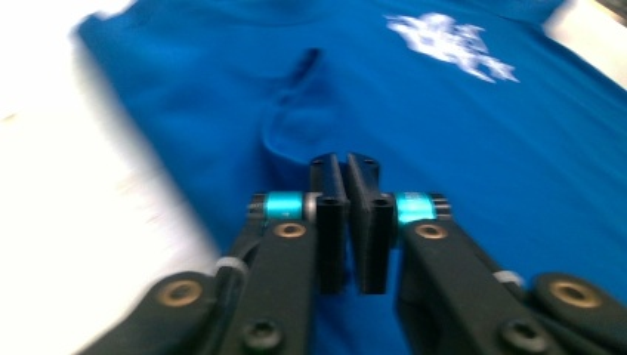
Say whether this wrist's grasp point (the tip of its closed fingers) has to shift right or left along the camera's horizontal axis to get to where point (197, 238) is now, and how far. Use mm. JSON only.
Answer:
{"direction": "left", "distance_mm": 51}

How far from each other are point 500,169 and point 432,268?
0.142m

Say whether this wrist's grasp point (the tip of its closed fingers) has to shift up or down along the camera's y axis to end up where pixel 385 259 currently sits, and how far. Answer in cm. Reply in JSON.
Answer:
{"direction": "down", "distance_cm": 2.0}

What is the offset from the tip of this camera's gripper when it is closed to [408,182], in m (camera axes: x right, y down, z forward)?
(0.035, 0.000, 0.042)

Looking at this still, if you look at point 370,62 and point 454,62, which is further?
point 454,62

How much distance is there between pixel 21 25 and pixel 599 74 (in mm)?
380

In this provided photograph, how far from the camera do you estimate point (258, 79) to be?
16.1 centimetres

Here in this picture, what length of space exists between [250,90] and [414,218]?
4.09 inches

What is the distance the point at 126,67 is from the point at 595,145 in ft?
0.921

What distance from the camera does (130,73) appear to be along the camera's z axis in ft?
0.447

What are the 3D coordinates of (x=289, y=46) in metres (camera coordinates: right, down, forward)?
(-0.014, -0.074, 0.181)

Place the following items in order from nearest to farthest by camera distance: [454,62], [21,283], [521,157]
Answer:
[21,283] → [521,157] → [454,62]

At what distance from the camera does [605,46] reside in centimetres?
31.0

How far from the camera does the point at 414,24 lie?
233 mm

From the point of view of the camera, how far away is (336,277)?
3.39 inches

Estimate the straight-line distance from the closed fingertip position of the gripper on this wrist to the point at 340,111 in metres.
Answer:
0.065

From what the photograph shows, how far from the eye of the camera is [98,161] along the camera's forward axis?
122 millimetres

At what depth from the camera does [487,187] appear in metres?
0.167

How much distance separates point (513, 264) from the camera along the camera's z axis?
141mm

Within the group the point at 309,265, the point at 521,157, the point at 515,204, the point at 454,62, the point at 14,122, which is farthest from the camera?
the point at 454,62

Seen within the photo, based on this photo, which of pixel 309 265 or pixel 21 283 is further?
pixel 21 283

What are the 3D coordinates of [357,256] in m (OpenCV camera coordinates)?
(0.012, 0.022, 0.089)

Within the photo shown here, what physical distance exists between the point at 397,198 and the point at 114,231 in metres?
0.096

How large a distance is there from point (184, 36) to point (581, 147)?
251 millimetres

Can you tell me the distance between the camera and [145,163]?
12.7 centimetres

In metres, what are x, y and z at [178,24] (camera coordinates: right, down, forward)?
(-0.071, -0.080, 0.166)

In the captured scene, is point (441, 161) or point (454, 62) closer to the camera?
point (441, 161)
